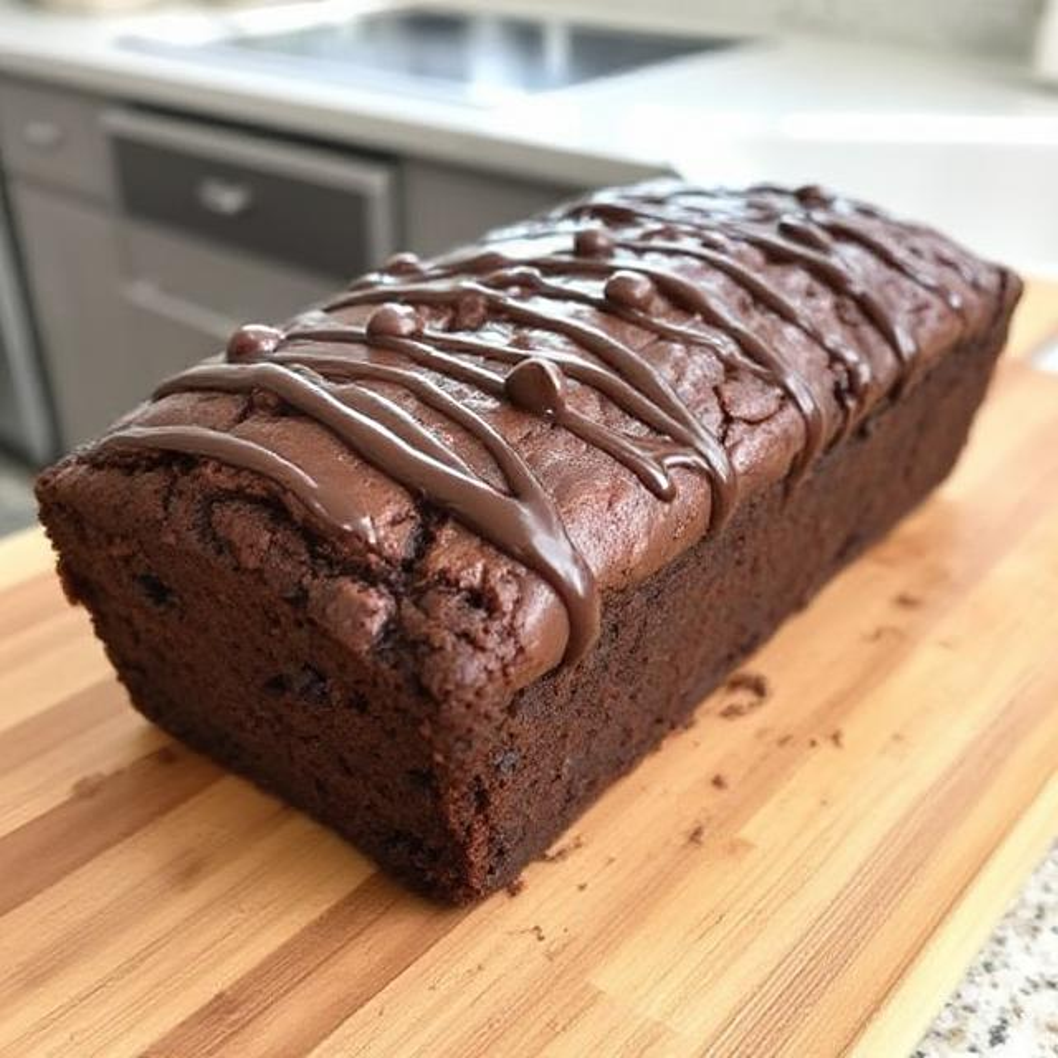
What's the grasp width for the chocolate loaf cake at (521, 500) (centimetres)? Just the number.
10.8
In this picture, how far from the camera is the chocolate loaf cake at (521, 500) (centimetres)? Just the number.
36.0
